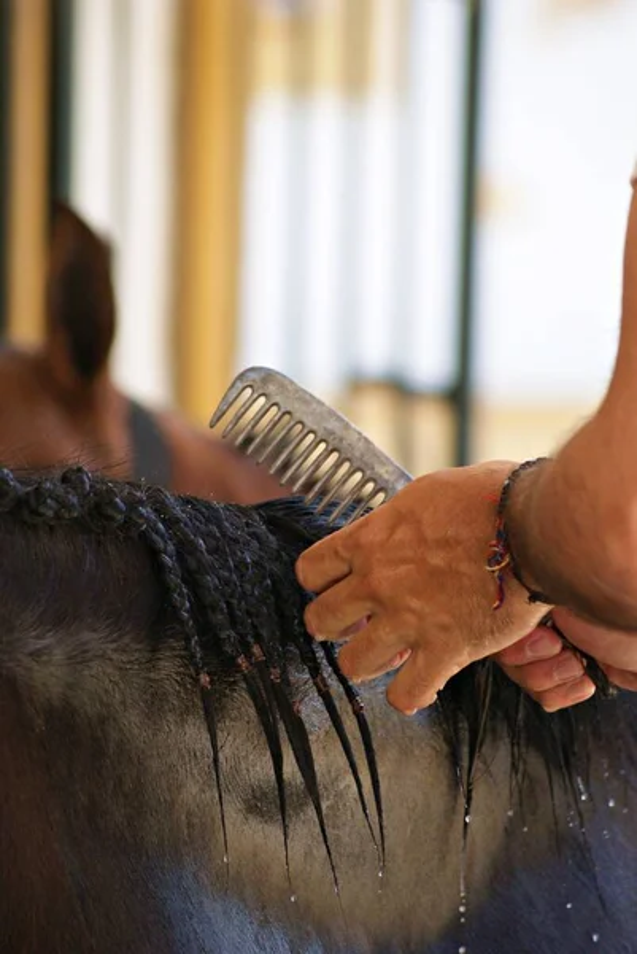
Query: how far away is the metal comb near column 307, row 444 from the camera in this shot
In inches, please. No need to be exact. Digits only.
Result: 43
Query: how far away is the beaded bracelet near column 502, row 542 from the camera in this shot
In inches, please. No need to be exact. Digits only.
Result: 37
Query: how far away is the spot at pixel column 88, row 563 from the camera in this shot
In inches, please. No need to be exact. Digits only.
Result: 35
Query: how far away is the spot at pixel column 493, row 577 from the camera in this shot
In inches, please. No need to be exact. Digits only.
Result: 37
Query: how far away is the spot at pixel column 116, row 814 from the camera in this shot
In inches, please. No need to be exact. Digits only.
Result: 35
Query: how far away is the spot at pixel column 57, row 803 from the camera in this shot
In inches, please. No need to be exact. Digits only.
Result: 35
